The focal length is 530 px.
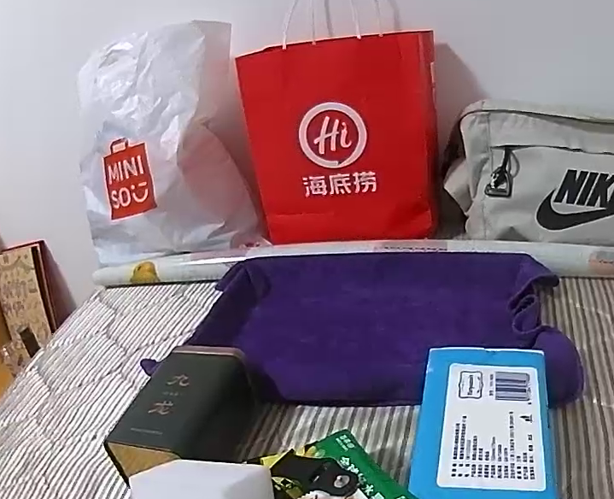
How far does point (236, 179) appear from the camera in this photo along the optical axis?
72.3 centimetres

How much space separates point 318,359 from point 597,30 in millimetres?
559

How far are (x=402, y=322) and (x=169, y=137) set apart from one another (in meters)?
0.376

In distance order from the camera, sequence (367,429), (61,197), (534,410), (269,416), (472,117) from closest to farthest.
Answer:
(534,410)
(367,429)
(269,416)
(472,117)
(61,197)

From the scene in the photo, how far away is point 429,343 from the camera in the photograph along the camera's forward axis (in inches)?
19.00

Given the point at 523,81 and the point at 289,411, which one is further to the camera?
the point at 523,81

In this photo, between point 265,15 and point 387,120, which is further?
point 265,15

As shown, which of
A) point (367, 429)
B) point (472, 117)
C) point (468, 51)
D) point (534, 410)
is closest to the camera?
point (534, 410)

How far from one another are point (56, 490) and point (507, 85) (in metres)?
0.711

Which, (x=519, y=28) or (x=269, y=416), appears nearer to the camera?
(x=269, y=416)

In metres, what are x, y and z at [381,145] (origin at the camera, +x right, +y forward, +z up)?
(0.085, 0.634, 0.128)

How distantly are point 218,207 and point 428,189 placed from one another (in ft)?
0.898

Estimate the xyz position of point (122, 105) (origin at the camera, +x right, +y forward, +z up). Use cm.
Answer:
(-25.4, 66.4, 20.0)

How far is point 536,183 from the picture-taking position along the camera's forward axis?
0.568 metres

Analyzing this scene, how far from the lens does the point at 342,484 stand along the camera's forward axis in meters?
0.292

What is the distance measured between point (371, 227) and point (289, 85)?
0.701 feet

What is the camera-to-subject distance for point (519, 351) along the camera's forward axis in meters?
0.363

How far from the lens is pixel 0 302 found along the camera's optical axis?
3.394ft

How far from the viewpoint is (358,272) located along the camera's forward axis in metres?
0.600

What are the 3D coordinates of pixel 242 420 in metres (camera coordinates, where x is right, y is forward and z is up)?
(-0.057, 0.416, -0.137)

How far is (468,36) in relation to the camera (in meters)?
0.655

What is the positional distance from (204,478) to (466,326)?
31.0 centimetres

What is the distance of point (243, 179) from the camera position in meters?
0.738
